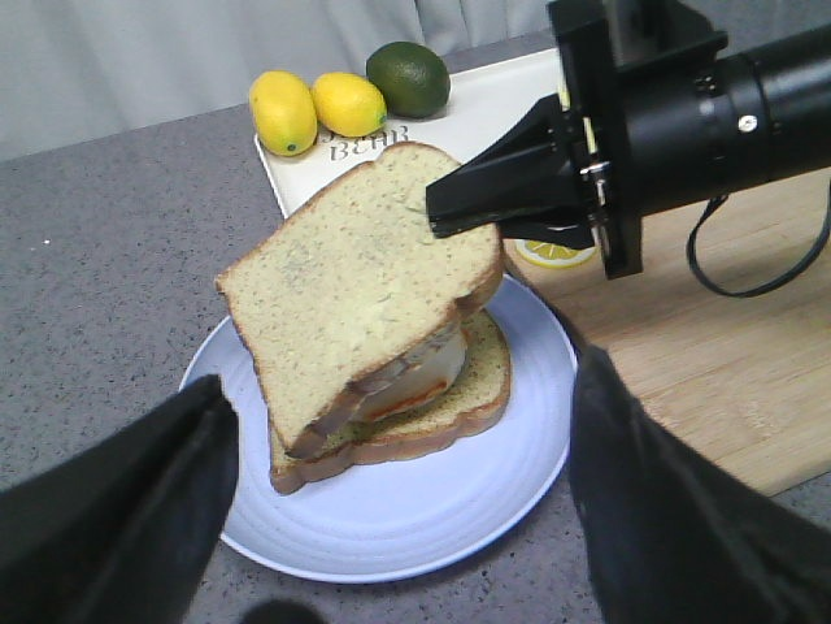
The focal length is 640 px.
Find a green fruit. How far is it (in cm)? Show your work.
Position in the image: (408, 72)
Edge pixels: (389, 45), (433, 113)
Size in the image = √((433 - 389)² + (113 - 45)²) = 81 px
True size ≈ 7.6 cm
Depth = focal length · true size / size in the image = 640 · 7.6 / 81 = 60.0 cm
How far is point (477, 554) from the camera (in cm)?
31.2
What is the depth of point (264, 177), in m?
0.59
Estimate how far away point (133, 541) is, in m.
0.08
